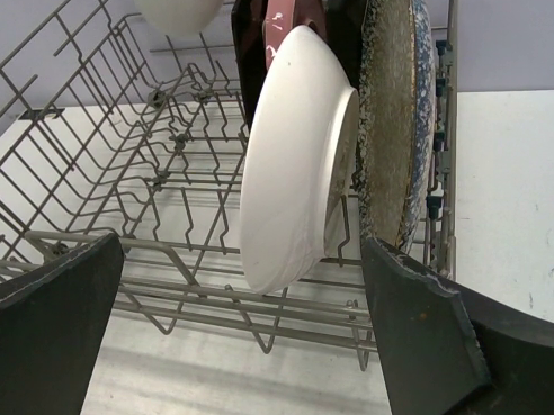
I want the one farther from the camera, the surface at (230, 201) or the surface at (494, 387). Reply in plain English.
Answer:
The farther one is the surface at (230, 201).
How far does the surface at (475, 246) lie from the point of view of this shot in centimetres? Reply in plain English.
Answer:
Maybe 47.3 cm.
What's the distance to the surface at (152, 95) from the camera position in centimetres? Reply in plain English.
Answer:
It's roughly 78.2 cm from the lens.
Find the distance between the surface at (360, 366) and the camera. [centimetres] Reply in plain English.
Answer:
39.6 cm.
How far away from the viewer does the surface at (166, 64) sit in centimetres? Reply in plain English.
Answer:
Its depth is about 74.5 cm.
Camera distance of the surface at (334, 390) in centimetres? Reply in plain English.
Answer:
Approximately 40.9 cm.
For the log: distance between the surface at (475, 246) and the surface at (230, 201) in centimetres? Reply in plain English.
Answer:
Close to 29.5 cm.
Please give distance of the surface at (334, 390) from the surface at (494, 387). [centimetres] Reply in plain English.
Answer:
About 36.6 cm.
